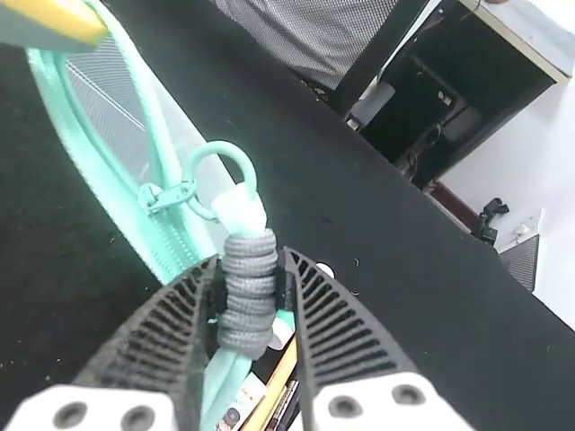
Question: From this vantage point, how far off is the spot at (x=13, y=321) (mm)? Answer in JSON.
Answer: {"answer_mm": 236}

Question: how far between the spot at (x=173, y=224) and the spot at (x=13, y=321)
In mm, please. Answer in JSON.
Answer: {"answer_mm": 154}

Question: how far away is the spot at (x=458, y=199) from the camera in this shot
In mm, please. Answer in JSON.
Answer: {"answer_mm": 2025}

Question: What's the camera's distance to the spot at (x=72, y=19) (mm)? Answer in JSON.
Answer: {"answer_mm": 133}

Question: How far from the camera would you say the spot at (x=173, y=224) is (mm)? Answer in JSON.
Answer: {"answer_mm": 151}

Question: Give me the depth of the spot at (x=513, y=129). In mm, please. Answer in JSON.
Answer: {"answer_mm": 1820}

Question: Identify whichever of the spot at (x=324, y=385) and the spot at (x=469, y=38) lies farther from the camera. Answer in JSON.
Answer: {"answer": "spot at (x=469, y=38)"}

